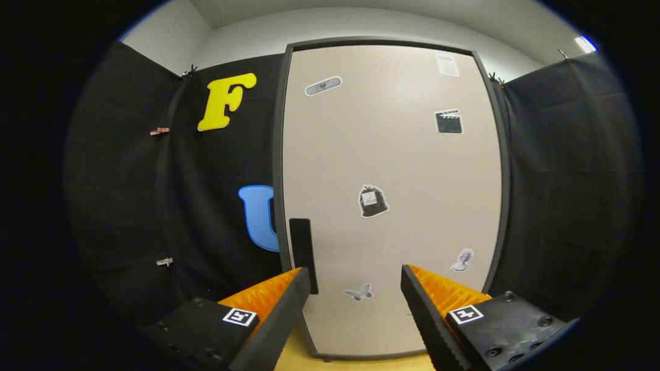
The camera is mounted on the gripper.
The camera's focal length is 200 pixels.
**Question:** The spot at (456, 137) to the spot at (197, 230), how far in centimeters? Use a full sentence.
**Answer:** The spot at (197, 230) lies at a distance from the spot at (456, 137) of about 95.0 cm.

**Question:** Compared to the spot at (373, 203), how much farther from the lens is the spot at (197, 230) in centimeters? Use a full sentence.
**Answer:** The depth gap between the spot at (373, 203) and the farther spot at (197, 230) is 42.6 cm.

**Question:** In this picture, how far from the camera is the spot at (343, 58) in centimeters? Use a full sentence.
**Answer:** The spot at (343, 58) is at a depth of 28.8 cm.

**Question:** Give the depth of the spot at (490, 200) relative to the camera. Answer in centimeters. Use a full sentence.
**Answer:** The spot at (490, 200) has a depth from the camera of 25.8 cm.

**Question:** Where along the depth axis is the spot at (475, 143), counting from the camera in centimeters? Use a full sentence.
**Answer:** In this image, the depth of the spot at (475, 143) is roughly 25.9 cm.

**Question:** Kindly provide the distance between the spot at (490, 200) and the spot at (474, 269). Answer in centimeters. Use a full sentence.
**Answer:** Measured point to point, the spot at (490, 200) and the spot at (474, 269) are 15.1 cm apart.

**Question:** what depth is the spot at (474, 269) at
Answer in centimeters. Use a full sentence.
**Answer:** From the viewpoint of this photo, the spot at (474, 269) is 26.6 cm away.

